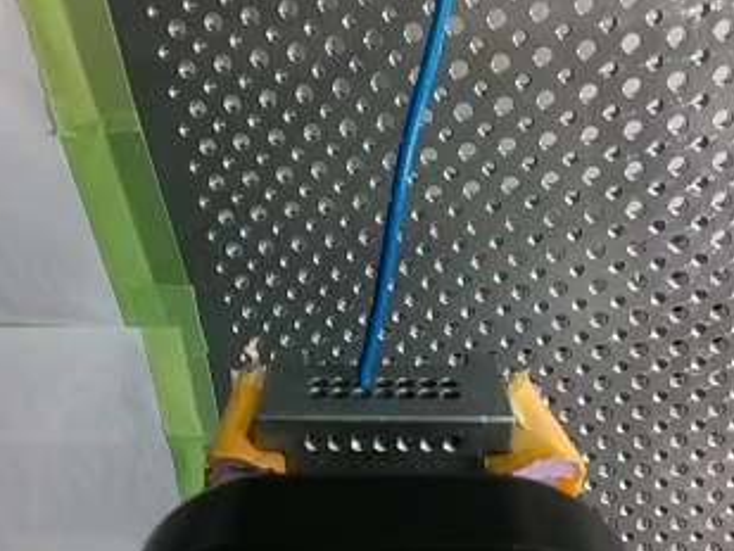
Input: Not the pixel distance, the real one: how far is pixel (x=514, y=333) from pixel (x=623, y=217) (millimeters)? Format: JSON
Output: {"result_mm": 86}
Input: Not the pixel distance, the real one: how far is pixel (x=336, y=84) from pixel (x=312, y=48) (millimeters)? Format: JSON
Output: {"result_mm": 21}
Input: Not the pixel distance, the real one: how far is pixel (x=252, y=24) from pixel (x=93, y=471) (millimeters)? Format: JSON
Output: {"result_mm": 333}
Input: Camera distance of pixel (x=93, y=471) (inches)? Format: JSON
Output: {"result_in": 20.1}
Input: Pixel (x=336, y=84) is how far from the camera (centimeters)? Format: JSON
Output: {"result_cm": 36.7}
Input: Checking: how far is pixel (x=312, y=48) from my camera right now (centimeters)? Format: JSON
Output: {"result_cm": 36.2}
